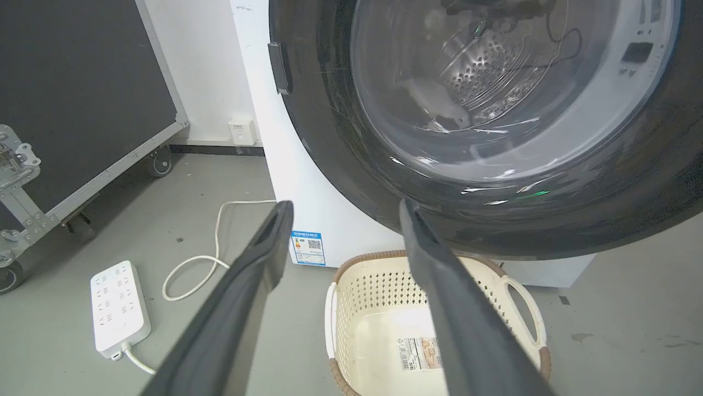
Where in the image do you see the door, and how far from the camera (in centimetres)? 494,110, 39.5 centimetres
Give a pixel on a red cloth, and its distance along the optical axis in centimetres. This image doesn't seem to have a red cloth in it.
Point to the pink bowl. The camera can't see the pink bowl from here.
